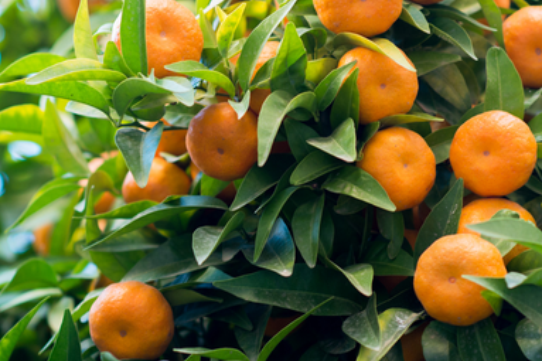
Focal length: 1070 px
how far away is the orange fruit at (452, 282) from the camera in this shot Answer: Roughly 61.8 cm
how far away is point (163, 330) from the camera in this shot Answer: Roughly 69.5 cm
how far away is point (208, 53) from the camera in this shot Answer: Roughly 69.0 cm
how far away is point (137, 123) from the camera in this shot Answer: Roughly 67.2 cm
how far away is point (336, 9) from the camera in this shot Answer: Roughly 65.8 cm
